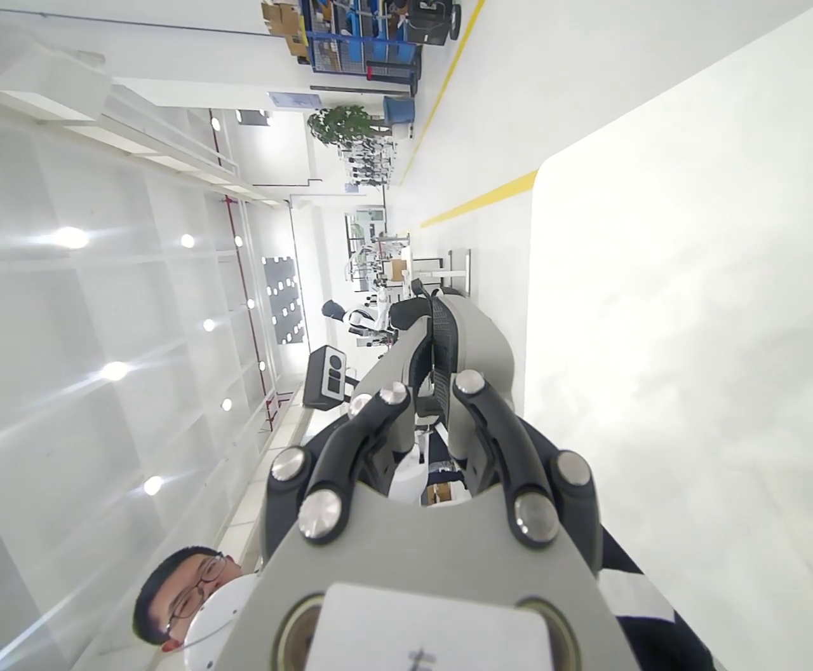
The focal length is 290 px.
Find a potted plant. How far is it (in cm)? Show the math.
Location: (345, 124)
Endpoints: (311, 133), (370, 116)
Apparent size = √((370 − 311)² + (133 − 116)²) = 61 px
Physical size ≈ 105.7 cm
Depth = focal length × physical size ÷ apparent size = 290 × 105.7 ÷ 61 = 502.5 cm
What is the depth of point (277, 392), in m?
6.871
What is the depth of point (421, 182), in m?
4.638
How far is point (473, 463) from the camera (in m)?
0.086
